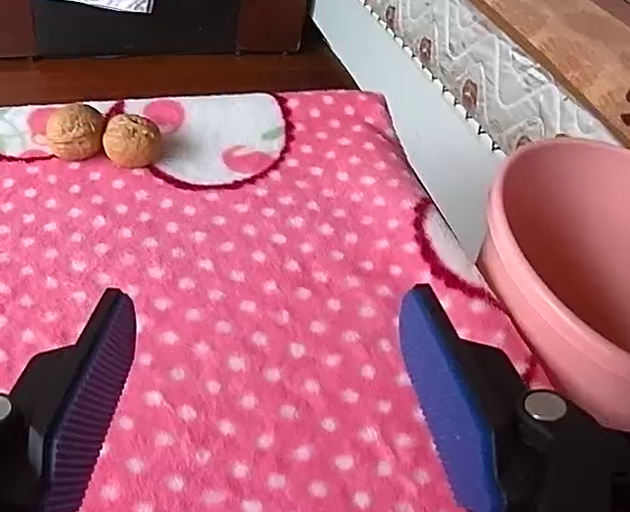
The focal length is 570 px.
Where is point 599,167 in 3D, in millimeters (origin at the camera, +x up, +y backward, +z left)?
(59, -395, -219)

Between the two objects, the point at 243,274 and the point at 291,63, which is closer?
the point at 243,274

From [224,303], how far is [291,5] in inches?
50.53

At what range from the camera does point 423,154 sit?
3.265 feet

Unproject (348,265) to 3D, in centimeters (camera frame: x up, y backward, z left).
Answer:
(-0.6, -31.4, -1.9)

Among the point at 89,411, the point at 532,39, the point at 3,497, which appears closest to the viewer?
the point at 3,497

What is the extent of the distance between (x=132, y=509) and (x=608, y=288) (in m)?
0.410

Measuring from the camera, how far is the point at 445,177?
932 millimetres

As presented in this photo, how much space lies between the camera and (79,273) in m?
0.279

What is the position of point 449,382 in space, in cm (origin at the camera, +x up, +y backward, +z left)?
(-2.2, -9.6, -2.3)

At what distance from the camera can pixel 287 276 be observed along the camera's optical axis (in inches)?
11.95

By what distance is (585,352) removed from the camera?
255 mm

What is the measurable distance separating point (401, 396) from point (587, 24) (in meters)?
0.620

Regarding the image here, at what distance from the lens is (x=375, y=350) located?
0.278m

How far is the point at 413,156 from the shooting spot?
1038 mm

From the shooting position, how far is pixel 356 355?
27.4 cm

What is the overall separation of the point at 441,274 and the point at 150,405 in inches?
6.53

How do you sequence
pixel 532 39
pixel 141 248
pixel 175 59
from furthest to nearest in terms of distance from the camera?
1. pixel 175 59
2. pixel 532 39
3. pixel 141 248

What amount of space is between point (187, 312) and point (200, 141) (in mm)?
138

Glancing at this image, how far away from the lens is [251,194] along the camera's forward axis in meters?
0.343

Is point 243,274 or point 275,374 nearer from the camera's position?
point 275,374

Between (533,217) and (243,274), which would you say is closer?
(243,274)

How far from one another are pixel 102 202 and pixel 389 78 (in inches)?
34.39
